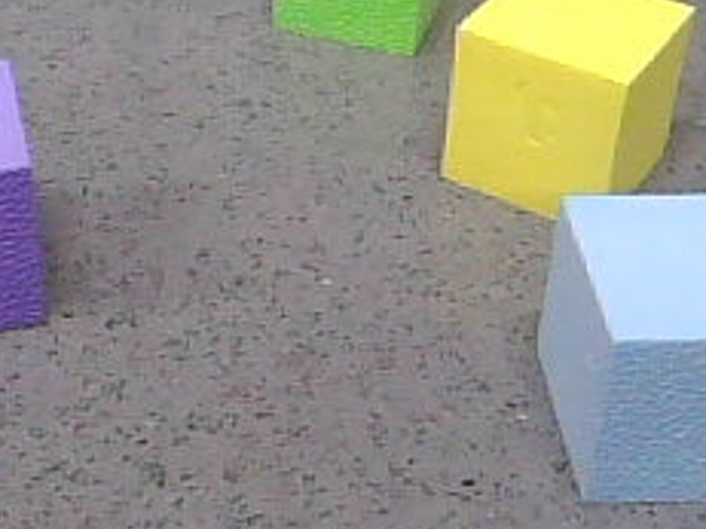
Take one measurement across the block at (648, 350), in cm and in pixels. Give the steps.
Real span ≈ 8.2 cm
Opposite edges: (628, 499), (670, 196)
Span in pixels = √((670 - 628)² + (499 - 196)²) = 306 px
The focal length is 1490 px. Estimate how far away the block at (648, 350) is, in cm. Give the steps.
Depth = focal length × real span / span in pixels = 1490 × 8.2 / 306 = 39.9 cm
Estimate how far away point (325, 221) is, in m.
0.502
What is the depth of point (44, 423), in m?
0.422
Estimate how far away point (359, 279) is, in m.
0.477
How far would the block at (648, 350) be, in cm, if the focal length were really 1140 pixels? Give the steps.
Depth = focal length × real span / span in pixels = 1140 × 8.2 / 306 = 30.5 cm
